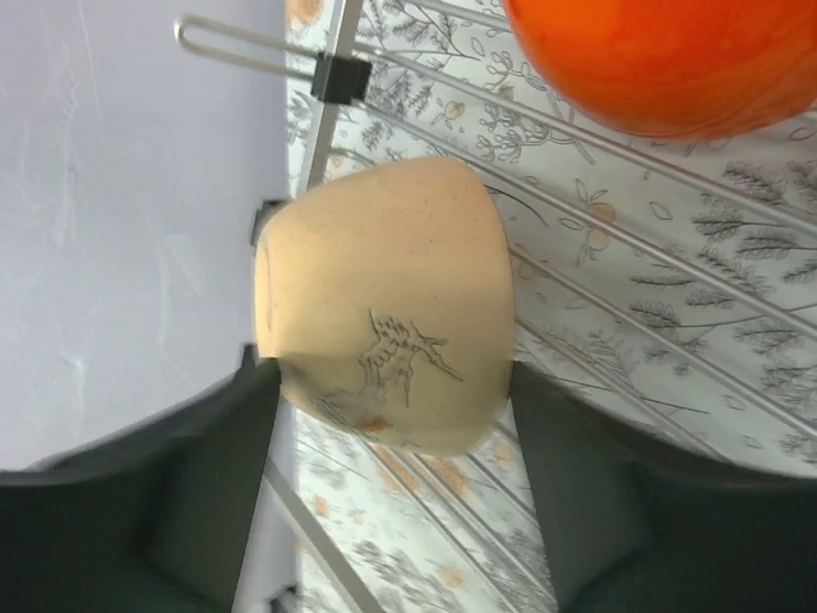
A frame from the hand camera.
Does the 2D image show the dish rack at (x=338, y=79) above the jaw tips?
yes
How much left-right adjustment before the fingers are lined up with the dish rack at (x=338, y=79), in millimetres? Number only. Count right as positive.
-25
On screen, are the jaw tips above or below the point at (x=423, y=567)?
above
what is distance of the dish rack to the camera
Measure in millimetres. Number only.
214
